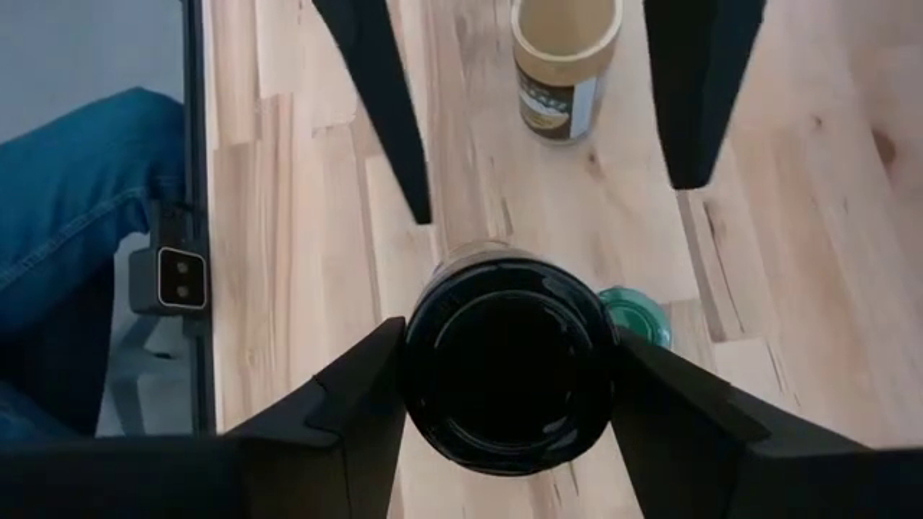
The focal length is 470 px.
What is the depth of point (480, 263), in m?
0.092
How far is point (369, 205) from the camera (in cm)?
36.6
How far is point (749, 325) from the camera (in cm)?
30.5
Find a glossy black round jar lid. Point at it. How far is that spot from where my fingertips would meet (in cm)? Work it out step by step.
Where the fingertips would meet: pixel (508, 342), depth ≈ 10.9 cm
Glossy black round jar lid: pixel (505, 374), depth ≈ 9.1 cm
Forward = object depth − fingertip depth = 9.1 − 10.9 = -1.8 cm
Right of the fingertips ≈ -0.2 cm
Down from the fingertips ≈ 0.3 cm
Total distance = √(forward² + right² + down²) = √((-1.8)² + (-0.2)² + 0.3²) = 1.8 cm
